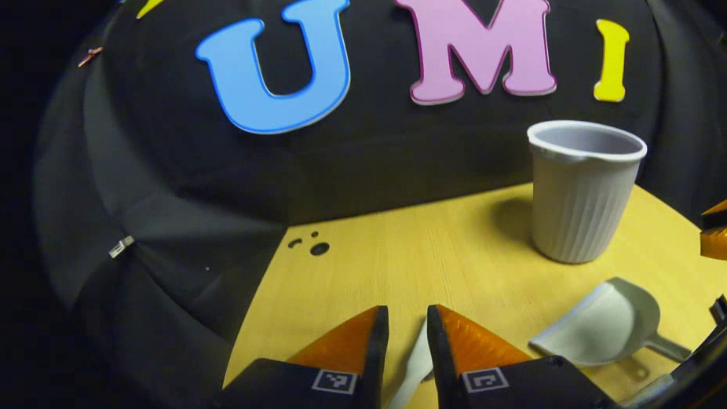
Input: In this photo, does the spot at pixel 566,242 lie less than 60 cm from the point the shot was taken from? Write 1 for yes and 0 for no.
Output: 1
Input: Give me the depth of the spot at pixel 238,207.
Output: 64.0 cm.
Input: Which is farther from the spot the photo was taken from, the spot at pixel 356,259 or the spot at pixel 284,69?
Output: The spot at pixel 356,259.
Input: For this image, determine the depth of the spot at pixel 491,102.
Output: 44.9 cm.
